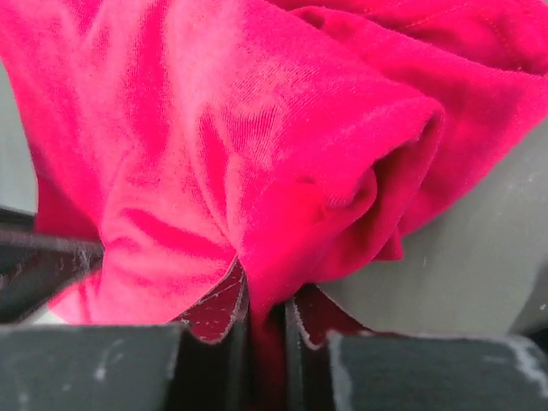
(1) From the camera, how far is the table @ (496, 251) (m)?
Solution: 0.111 metres or so.
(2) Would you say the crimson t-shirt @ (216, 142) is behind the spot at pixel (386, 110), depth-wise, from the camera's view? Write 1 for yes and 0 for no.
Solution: 1
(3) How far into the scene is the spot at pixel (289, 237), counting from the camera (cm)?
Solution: 9.2 centimetres.
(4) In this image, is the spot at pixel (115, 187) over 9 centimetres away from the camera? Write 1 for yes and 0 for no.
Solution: 1
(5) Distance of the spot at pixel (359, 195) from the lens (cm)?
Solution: It's 8.8 centimetres away.
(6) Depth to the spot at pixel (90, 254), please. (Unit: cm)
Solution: Close to 18.6 centimetres.
